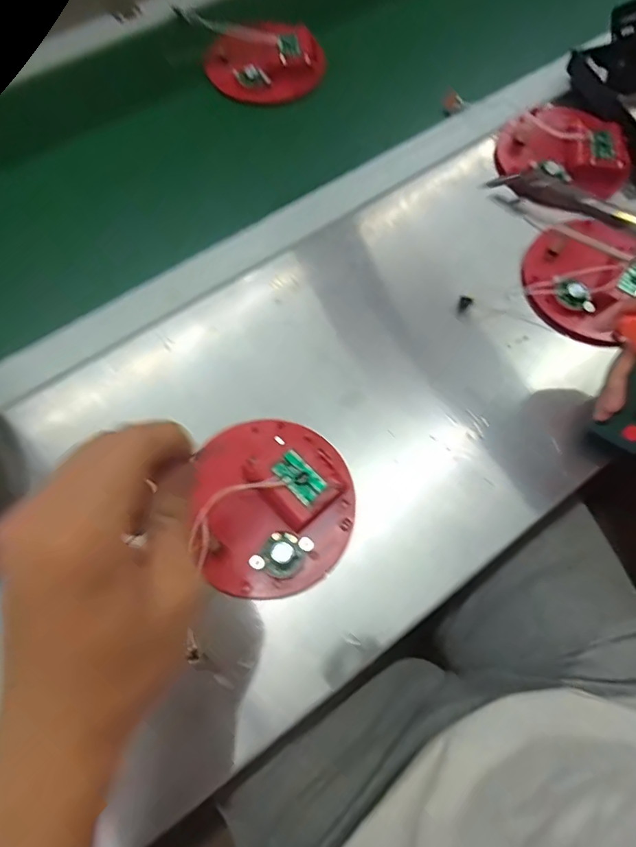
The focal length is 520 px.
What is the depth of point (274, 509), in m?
0.340
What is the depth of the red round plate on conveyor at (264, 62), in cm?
55.3
